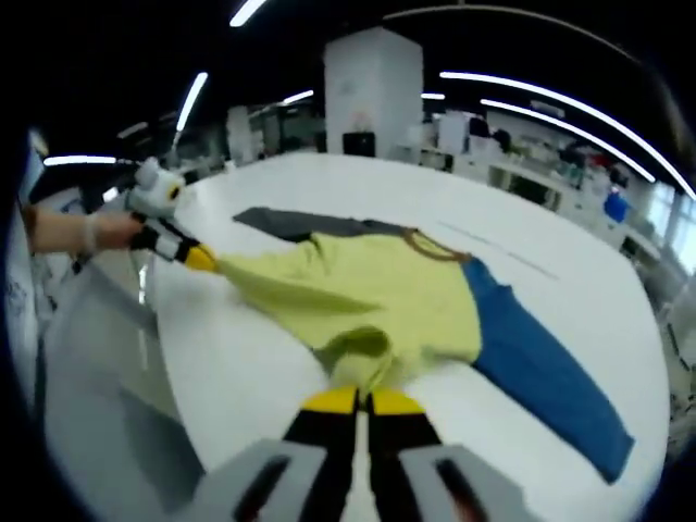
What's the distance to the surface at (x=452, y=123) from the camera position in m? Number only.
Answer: 1.852
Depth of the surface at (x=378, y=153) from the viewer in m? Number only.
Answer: 2.569
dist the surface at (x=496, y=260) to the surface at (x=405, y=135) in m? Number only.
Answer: 2.753
